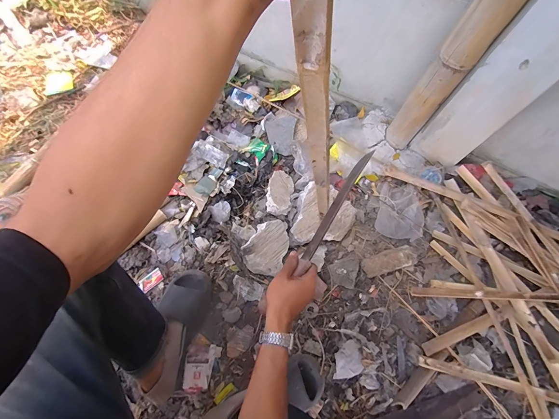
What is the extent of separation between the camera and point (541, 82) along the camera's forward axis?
2.201 ft

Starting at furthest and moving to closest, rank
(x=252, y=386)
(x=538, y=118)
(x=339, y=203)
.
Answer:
(x=538, y=118), (x=339, y=203), (x=252, y=386)

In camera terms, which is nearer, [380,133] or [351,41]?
[351,41]

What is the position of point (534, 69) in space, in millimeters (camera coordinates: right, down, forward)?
(599, -329, 657)

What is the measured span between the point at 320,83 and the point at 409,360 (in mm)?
789

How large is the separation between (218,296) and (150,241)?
0.264 metres

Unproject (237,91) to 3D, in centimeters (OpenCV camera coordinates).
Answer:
(-16.2, -45.3, 107.5)

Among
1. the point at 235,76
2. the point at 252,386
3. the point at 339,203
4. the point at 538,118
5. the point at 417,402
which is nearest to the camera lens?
the point at 252,386

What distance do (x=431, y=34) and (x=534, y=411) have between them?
1.029m

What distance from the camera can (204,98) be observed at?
0.672ft

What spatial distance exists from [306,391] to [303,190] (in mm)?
569

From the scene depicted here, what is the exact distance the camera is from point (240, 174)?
95.0cm

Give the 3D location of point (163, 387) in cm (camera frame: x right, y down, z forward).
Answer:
(-25.5, 39.0, 61.3)

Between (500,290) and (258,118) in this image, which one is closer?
(500,290)

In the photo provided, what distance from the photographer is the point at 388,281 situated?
2.797ft

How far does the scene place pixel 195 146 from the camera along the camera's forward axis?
3.075 feet

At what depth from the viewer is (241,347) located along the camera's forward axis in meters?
0.723

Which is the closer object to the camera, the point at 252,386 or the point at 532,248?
the point at 252,386

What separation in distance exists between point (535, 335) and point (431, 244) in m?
0.338

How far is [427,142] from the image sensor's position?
3.171 ft

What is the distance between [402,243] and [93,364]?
2.746 feet

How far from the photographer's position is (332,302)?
0.804 m

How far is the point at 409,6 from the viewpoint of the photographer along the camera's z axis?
73.7cm
